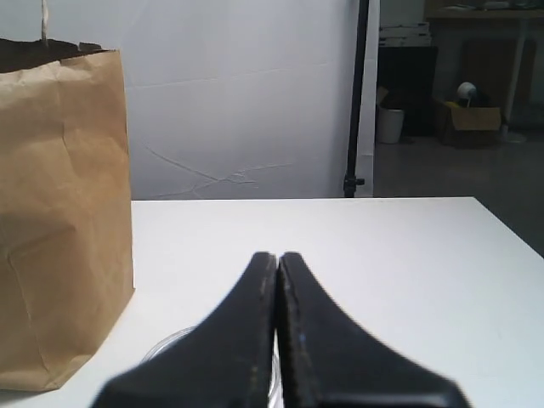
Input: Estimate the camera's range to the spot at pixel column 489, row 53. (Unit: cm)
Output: 360.1 centimetres
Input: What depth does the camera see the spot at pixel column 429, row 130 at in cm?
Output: 392.7 centimetres
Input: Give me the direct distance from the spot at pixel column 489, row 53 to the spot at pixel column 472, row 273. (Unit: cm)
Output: 371.1 centimetres
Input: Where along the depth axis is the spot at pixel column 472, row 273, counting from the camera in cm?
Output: 50.3 centimetres
